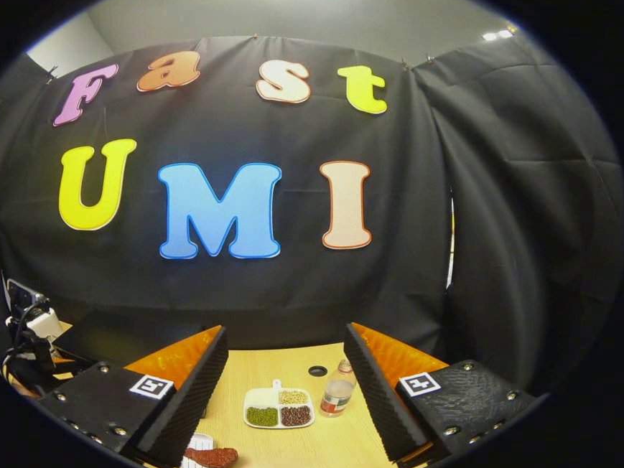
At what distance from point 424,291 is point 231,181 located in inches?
30.28

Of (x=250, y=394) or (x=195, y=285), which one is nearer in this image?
(x=250, y=394)

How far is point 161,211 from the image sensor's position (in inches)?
20.80

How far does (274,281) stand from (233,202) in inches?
11.04

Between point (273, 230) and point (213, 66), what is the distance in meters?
0.689

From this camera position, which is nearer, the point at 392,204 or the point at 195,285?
the point at 195,285

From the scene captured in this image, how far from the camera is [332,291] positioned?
698 millimetres

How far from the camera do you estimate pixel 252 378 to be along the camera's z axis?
1.597ft

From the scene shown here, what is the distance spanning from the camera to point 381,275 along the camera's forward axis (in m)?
0.750

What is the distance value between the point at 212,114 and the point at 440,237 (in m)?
0.884

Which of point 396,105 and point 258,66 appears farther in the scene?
point 396,105

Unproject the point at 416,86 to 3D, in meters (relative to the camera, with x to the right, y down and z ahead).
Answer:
(0.508, -0.746, 0.750)

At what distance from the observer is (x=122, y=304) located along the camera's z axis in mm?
495

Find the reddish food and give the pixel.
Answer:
(212,457)

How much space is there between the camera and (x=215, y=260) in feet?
1.938

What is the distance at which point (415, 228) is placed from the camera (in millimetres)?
745

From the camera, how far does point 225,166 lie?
0.575 meters

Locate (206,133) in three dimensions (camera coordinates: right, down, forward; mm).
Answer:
(-293, -331, 548)
